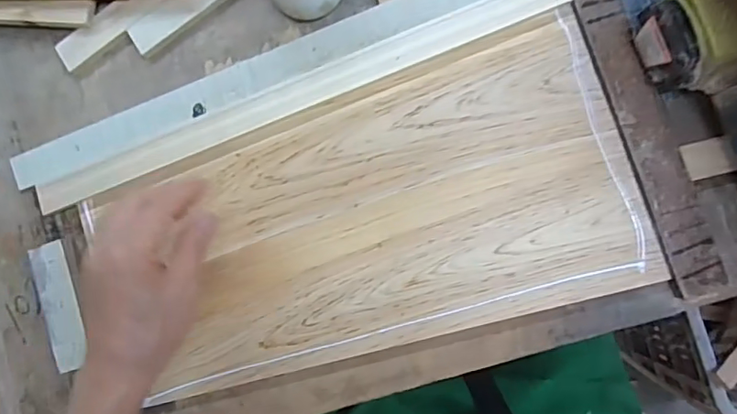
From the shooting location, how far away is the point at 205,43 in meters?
0.456

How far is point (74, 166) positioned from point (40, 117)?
65mm

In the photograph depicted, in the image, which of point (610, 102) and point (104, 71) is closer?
point (610, 102)

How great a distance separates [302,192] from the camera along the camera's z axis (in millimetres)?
430

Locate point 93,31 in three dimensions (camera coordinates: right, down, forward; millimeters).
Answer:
(-233, -148, 451)

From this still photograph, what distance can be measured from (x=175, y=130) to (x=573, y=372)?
1.331 ft

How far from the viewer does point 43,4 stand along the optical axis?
0.445 meters

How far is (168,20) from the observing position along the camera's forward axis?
447mm

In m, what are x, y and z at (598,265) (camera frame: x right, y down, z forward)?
(0.173, 0.044, 0.408)

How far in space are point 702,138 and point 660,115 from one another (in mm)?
39

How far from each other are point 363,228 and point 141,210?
166 millimetres

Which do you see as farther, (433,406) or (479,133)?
(433,406)

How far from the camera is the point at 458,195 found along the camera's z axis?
0.422 metres

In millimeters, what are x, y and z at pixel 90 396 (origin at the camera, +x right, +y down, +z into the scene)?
(-166, 113, 312)

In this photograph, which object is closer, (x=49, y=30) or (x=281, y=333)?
(x=281, y=333)

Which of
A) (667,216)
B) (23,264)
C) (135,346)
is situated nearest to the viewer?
(135,346)

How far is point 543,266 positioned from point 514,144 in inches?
3.79

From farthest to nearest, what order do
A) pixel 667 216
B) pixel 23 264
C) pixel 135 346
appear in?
pixel 23 264 → pixel 667 216 → pixel 135 346

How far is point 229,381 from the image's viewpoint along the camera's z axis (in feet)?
1.359

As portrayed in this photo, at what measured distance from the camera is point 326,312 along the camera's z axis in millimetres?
419

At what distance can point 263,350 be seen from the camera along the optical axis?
0.420 m

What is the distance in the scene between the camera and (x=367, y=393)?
415 millimetres

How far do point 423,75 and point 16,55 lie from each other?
13.86 inches
